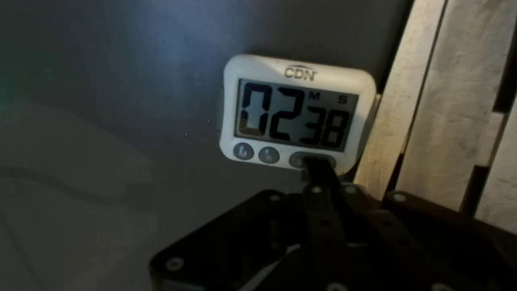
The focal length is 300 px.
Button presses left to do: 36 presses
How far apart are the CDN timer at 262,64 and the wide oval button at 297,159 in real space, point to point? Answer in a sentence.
They're about 5.6 cm apart.
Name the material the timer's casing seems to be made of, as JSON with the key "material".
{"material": "plastic"}
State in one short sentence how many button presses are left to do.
There are 36 presses left to do.
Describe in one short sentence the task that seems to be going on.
A black gripper seems to be pressing a button on a small digital timer.
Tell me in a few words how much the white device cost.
Can't tell from the photo.
